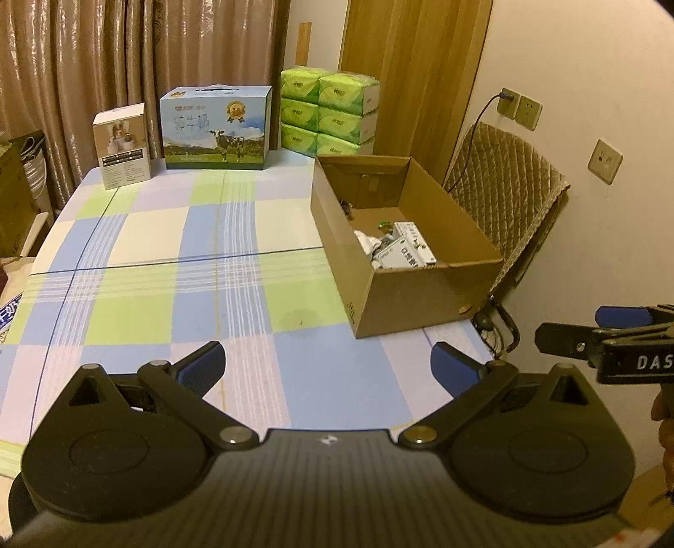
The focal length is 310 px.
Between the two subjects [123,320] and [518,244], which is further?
[518,244]

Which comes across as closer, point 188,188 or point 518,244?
point 188,188

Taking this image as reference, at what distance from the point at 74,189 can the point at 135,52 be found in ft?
2.76

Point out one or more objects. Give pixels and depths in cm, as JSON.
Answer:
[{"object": "blue milk box", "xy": [217, 127], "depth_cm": 67.2}, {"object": "checked bench", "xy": [169, 270], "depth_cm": 48.4}, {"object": "small white box", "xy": [122, 146], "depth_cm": 58.7}]

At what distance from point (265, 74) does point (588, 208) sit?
1495 millimetres

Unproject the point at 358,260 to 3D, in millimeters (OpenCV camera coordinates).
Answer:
(36, -11, 390)

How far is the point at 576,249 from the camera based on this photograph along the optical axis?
2.156 ft

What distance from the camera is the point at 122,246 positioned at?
19.95 inches

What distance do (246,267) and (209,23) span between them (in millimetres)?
1328

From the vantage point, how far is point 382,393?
1.223 ft

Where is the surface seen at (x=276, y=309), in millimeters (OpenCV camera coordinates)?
(-79, 60, 458)

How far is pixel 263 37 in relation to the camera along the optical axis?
1.22m

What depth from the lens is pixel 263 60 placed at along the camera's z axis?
1299 millimetres

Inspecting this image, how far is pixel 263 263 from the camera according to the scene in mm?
525

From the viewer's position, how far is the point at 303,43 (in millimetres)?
959

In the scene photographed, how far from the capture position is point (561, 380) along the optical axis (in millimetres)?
72

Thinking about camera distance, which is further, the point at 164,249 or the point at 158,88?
the point at 158,88

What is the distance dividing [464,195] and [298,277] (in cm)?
72.0
